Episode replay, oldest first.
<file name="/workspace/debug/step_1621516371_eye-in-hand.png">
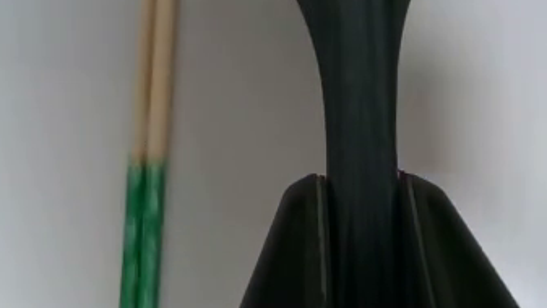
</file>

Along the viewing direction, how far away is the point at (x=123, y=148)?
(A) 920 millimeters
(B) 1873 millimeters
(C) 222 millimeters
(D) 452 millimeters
(C) 222 millimeters
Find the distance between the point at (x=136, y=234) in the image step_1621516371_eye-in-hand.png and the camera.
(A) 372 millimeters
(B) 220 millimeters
(B) 220 millimeters
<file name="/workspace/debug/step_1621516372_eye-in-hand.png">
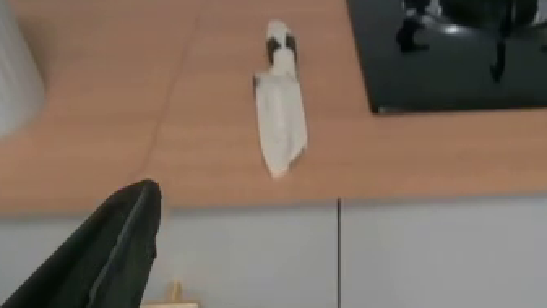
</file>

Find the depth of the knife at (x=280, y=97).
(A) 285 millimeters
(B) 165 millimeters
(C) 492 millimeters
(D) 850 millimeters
(C) 492 millimeters
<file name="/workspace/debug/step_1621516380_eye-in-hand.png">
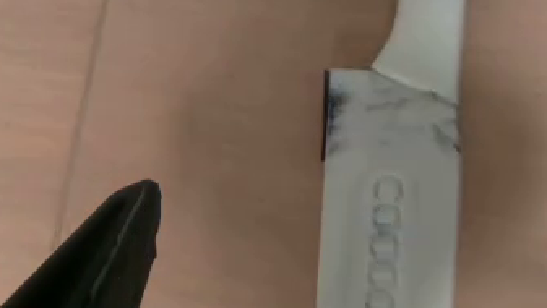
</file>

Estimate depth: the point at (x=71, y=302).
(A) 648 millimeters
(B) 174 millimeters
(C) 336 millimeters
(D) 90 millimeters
(D) 90 millimeters
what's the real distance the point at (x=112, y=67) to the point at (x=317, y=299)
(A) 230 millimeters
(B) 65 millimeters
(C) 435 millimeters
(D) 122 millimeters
(D) 122 millimeters
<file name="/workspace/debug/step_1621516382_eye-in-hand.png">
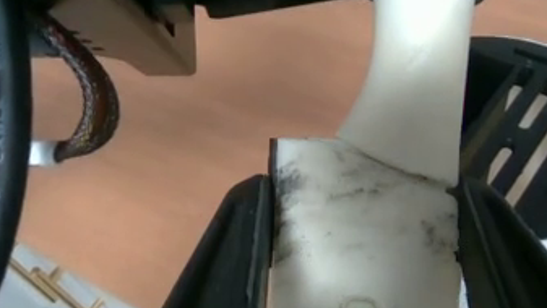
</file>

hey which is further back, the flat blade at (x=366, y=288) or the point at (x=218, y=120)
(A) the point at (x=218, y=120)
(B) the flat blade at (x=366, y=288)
(A) the point at (x=218, y=120)
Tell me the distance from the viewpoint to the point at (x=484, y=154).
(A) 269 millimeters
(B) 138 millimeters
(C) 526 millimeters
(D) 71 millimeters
(A) 269 millimeters
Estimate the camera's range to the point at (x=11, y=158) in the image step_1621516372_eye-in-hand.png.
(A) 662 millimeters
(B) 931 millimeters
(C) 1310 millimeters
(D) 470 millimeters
(D) 470 millimeters
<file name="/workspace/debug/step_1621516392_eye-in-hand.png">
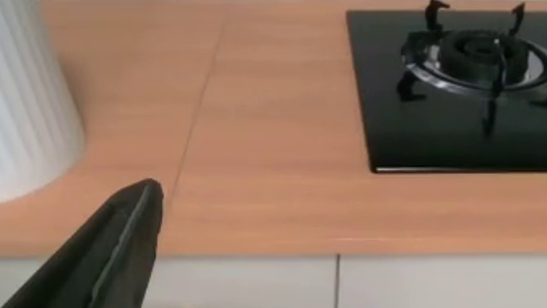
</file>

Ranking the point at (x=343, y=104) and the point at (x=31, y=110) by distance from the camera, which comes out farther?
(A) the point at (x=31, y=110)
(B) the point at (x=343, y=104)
(B) the point at (x=343, y=104)
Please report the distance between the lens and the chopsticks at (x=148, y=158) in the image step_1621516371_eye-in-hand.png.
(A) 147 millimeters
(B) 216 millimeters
(B) 216 millimeters
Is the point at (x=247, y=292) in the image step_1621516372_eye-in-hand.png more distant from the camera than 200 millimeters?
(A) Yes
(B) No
(A) Yes
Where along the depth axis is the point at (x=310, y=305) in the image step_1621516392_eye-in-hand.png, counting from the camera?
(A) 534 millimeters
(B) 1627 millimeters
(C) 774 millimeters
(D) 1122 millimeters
(A) 534 millimeters
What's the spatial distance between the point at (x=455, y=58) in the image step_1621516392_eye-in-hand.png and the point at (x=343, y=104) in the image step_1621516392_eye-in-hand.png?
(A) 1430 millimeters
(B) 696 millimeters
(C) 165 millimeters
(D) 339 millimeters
(C) 165 millimeters
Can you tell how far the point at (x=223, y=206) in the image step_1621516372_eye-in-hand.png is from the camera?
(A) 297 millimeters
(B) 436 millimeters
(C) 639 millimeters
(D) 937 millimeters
(B) 436 millimeters
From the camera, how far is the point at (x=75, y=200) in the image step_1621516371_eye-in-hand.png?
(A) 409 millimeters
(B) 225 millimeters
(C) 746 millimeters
(B) 225 millimeters
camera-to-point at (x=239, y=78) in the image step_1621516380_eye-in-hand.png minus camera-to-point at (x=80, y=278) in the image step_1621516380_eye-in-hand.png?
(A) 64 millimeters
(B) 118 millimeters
(B) 118 millimeters
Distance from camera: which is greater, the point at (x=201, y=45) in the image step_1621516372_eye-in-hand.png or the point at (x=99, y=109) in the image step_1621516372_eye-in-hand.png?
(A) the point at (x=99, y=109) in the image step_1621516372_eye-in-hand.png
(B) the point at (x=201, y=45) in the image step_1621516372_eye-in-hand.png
(B) the point at (x=201, y=45) in the image step_1621516372_eye-in-hand.png
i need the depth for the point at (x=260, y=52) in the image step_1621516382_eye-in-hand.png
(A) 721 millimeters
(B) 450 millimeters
(A) 721 millimeters
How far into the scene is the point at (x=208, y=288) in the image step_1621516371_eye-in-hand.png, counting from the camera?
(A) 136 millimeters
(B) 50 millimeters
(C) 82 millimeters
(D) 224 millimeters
(D) 224 millimeters
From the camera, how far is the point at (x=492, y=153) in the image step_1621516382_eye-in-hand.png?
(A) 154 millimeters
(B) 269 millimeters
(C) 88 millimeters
(B) 269 millimeters
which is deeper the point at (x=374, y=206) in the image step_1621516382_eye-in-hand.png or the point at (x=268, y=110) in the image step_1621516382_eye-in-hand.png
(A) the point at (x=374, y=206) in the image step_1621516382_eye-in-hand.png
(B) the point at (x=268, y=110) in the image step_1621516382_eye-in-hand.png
(B) the point at (x=268, y=110) in the image step_1621516382_eye-in-hand.png
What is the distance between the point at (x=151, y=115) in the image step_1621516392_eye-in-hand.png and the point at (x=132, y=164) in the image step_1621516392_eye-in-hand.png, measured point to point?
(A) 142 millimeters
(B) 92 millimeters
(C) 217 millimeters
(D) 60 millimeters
(B) 92 millimeters
